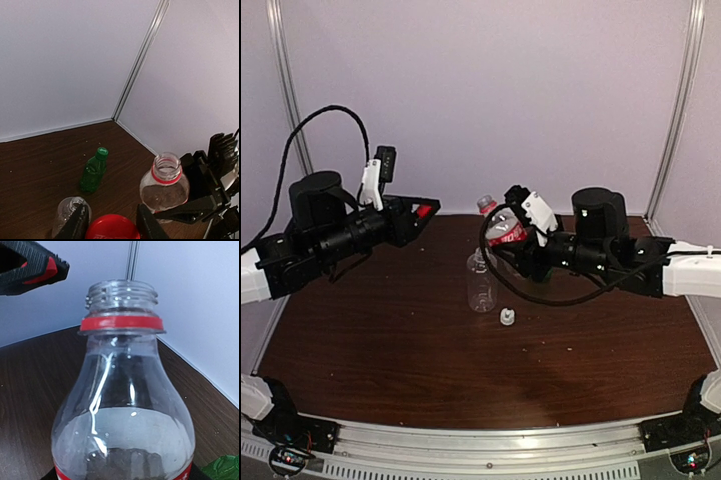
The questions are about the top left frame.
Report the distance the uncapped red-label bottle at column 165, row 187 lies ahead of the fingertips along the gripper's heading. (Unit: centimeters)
About 5.5 centimeters, forward only.

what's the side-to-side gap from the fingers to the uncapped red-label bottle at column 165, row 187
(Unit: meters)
That's 0.054 meters right.

